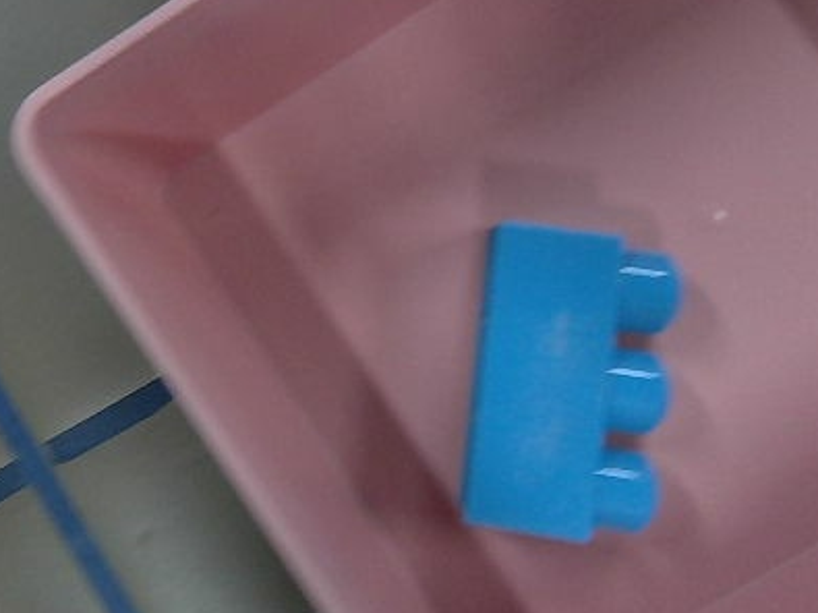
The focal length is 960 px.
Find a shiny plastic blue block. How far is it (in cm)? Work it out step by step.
Position in the image: (545, 406)
Edges: (553, 540), (588, 233)
Apparent span = √((588 − 553)² + (540 − 233)²) = 309 px
Actual span ≈ 9.4 cm
Distance from the camera = focal length × actual span / apparent span = 960 × 9.4 / 309 = 29.2 cm
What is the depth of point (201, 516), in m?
0.339
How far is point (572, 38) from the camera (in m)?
0.323
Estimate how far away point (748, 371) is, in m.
0.318
